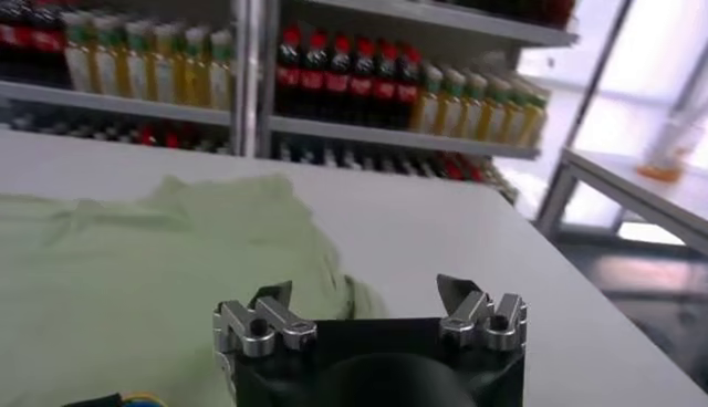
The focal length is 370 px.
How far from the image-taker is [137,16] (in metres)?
1.101

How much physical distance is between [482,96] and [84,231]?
1084mm

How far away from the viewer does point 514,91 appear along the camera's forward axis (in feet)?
3.736

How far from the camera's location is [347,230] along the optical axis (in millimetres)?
438

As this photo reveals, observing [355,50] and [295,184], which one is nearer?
[295,184]

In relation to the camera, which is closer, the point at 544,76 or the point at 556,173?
the point at 556,173

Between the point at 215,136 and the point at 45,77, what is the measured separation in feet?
1.522

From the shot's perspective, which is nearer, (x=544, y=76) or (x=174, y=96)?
(x=174, y=96)

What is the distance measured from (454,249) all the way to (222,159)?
0.363 meters

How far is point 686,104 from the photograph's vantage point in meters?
1.790

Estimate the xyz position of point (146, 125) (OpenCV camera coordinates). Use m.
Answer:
(-0.678, -0.264, 1.168)

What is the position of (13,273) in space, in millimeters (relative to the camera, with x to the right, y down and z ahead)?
(-276, 53, 292)

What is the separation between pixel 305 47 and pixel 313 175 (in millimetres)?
629

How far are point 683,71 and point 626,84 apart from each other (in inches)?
11.12

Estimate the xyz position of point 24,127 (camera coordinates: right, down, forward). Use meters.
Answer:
(-0.981, -0.236, 1.072)

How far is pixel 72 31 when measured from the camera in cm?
94.5

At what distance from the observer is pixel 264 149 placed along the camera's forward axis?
109.4 centimetres

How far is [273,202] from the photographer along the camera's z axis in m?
0.463

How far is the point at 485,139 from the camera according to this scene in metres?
1.180

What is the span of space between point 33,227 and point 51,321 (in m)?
0.138

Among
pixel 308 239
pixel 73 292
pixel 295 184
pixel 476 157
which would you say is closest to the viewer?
pixel 73 292

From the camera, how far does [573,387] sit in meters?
0.288

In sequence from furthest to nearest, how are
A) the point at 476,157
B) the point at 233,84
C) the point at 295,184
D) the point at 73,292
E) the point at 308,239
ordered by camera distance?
the point at 476,157, the point at 233,84, the point at 295,184, the point at 308,239, the point at 73,292
